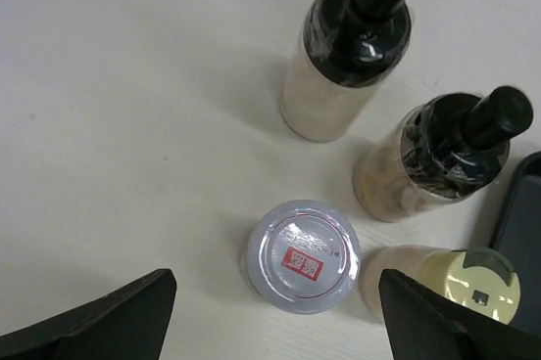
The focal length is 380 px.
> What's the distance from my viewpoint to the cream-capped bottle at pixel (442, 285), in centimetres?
20.3
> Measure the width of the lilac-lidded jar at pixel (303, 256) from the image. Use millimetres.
61
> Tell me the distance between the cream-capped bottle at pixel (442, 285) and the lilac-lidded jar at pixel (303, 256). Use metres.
0.076
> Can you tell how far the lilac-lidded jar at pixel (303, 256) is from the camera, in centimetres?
20.2
